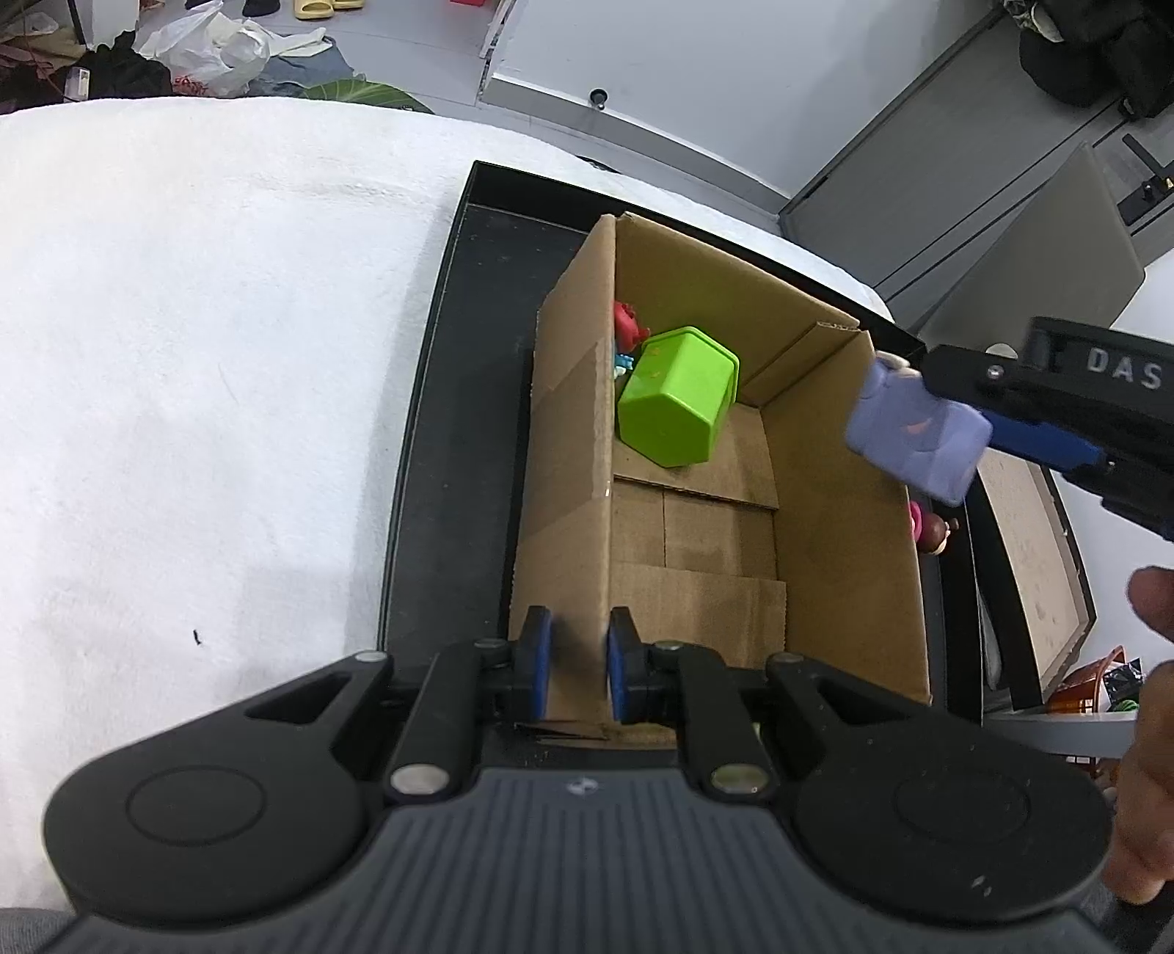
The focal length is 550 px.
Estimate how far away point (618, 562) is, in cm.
25.3
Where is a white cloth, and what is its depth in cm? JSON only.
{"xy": [183, 382], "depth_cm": 20.5}
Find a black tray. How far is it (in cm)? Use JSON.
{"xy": [434, 470], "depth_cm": 24.1}
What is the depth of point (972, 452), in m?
0.168
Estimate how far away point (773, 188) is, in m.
1.329
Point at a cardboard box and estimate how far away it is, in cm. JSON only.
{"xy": [843, 557], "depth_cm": 24.8}
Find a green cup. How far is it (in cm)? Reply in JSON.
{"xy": [678, 408], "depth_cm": 24.4}
